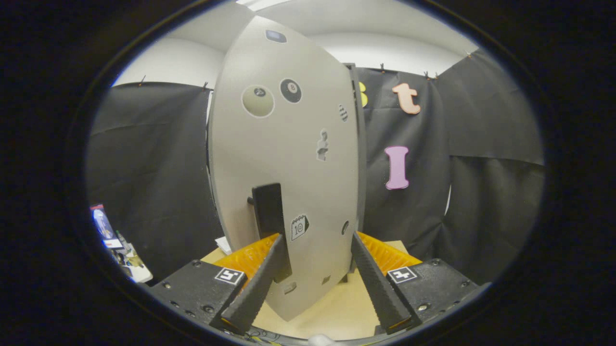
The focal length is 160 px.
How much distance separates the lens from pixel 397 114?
0.860 metres

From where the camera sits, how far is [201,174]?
3.231 feet

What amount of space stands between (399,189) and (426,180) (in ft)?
0.736

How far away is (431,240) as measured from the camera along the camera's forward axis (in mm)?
872

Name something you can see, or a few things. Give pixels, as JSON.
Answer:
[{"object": "shoe cabinet door", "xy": [284, 158]}]

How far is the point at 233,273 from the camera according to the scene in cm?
6.5

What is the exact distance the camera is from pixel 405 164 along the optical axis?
35.40 inches

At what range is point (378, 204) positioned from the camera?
3.227 feet

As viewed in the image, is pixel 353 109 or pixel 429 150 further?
pixel 429 150

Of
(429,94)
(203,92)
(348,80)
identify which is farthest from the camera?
(203,92)

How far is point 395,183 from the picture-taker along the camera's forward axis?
36.77 inches

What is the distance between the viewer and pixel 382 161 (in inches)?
37.02

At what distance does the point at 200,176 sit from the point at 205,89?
92.6 centimetres

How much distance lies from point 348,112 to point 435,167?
90.9 centimetres

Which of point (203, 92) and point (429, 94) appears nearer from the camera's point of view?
point (429, 94)

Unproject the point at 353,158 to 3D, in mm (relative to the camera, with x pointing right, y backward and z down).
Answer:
(107, -395, -49)

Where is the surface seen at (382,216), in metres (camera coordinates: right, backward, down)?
(0.500, -0.987, 0.343)

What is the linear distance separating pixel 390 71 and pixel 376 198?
44.18 inches
